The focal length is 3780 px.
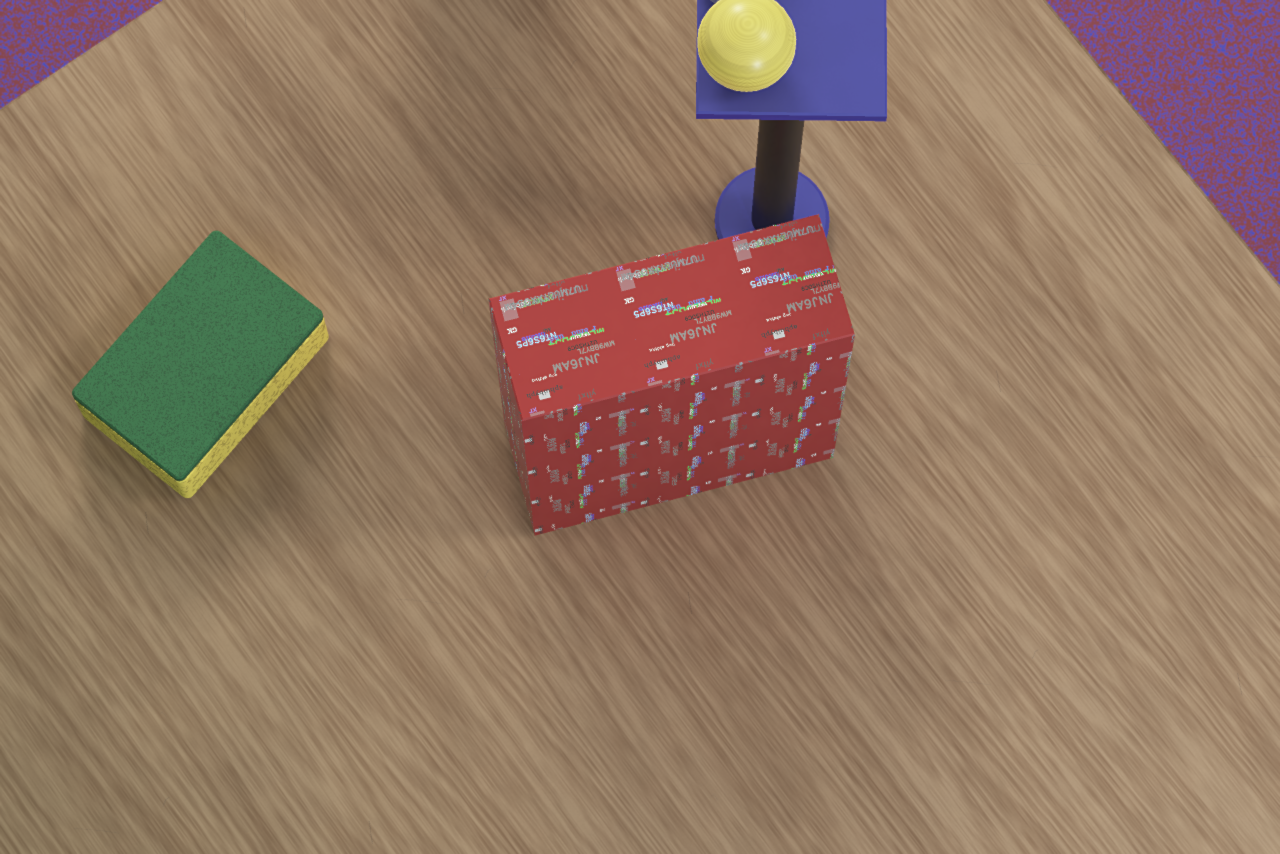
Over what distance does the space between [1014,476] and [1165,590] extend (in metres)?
0.09

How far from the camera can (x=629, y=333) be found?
1695 mm

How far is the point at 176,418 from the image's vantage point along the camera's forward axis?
1.86 metres

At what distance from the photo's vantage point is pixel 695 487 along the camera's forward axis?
6.154ft

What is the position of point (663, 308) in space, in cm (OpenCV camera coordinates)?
(1.1, -5.3, 169.8)

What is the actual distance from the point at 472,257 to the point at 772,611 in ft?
0.78

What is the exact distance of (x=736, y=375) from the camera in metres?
1.71

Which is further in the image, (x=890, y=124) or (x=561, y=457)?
(x=890, y=124)

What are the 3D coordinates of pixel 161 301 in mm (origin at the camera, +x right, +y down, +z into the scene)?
(-237, -62, 1876)

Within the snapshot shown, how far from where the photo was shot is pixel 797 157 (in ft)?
5.96

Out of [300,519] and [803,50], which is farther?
[300,519]

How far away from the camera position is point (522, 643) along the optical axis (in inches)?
73.52

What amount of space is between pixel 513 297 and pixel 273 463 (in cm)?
24.4

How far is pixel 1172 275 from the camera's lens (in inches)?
75.58

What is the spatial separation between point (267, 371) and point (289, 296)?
4.0cm

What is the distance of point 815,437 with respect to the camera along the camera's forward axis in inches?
72.67

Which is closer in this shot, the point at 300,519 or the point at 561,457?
the point at 561,457
